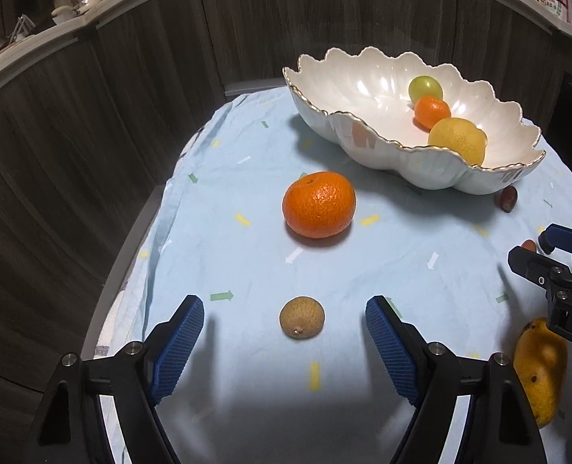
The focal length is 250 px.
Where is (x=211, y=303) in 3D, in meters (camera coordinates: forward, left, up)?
(0.142, 0.045, -0.043)

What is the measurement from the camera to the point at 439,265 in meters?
0.145

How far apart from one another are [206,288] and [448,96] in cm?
37.7

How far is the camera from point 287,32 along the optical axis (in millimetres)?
430

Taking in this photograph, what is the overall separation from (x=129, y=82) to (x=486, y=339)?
0.882 m

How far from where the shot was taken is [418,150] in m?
0.126

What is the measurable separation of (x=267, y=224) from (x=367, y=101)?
0.232 m

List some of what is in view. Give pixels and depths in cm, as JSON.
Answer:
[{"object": "small brown longan", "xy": [301, 318], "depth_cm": 11.8}]

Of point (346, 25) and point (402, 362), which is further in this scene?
point (346, 25)

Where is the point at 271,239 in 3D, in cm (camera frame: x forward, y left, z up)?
(16.8, 1.0, -0.5)

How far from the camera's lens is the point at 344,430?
3.60 inches

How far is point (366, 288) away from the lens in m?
0.141

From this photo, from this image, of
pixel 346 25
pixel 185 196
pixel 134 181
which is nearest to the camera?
pixel 185 196

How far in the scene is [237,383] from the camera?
0.111 m

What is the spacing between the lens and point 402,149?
0.443 ft

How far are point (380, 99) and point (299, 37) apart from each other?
320 millimetres

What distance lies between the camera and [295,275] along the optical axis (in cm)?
15.1

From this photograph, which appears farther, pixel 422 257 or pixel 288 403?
pixel 422 257
